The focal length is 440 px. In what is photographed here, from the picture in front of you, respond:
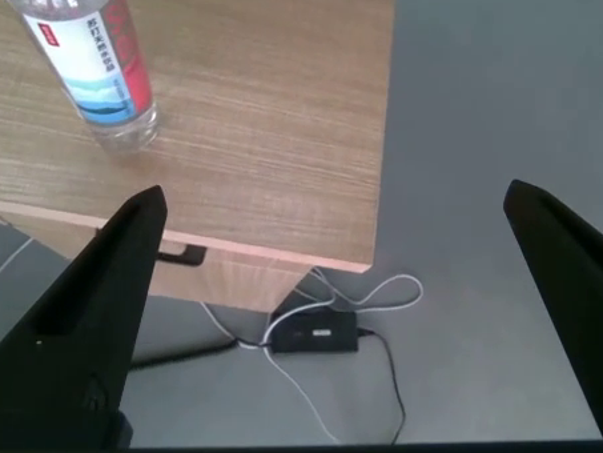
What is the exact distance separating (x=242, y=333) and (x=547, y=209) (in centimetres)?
102.3

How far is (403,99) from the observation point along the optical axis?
1336 millimetres

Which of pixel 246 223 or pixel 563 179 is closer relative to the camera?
pixel 246 223

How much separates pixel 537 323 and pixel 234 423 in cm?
84.4

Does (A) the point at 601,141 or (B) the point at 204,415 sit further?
(A) the point at 601,141

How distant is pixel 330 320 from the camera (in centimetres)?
108.9

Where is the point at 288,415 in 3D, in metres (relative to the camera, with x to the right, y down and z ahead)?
(-0.032, 0.447, 1.033)

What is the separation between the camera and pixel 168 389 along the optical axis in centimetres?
100.6

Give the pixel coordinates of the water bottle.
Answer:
(88, 59)

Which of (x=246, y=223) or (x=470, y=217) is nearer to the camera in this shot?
(x=246, y=223)

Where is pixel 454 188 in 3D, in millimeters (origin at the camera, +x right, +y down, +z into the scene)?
(451, -113, 1277)

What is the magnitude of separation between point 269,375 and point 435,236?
1.926ft

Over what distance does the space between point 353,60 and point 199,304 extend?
0.80m

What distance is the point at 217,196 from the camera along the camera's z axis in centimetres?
36.0

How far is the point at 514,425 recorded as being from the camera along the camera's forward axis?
3.626 ft

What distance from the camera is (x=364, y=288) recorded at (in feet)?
3.74

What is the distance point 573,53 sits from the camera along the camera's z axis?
1532 millimetres

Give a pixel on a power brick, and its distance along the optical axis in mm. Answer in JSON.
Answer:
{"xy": [314, 335], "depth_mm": 1075}

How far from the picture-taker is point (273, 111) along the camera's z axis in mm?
391
